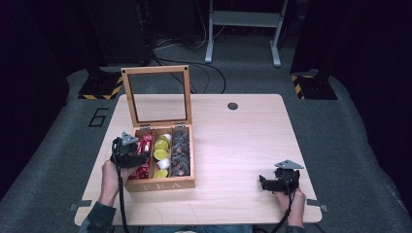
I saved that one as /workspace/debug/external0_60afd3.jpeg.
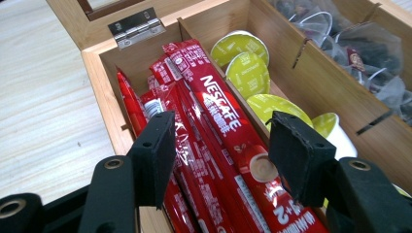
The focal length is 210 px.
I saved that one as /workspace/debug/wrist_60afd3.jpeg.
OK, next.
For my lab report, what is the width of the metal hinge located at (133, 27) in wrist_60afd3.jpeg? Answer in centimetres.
Around 2.1 cm.
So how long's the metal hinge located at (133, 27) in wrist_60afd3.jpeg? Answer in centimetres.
Around 3.8 cm.
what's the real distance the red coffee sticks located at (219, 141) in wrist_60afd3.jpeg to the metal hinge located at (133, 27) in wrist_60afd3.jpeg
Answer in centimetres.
Around 11.7 cm.
